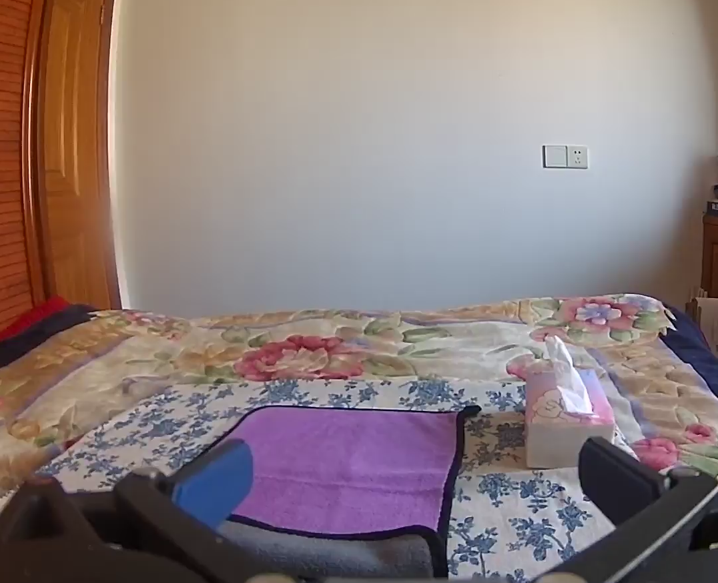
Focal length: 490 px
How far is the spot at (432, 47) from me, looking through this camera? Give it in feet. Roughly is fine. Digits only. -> 6
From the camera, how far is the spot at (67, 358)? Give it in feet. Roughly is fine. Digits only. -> 3
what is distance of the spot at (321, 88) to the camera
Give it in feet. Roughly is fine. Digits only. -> 6
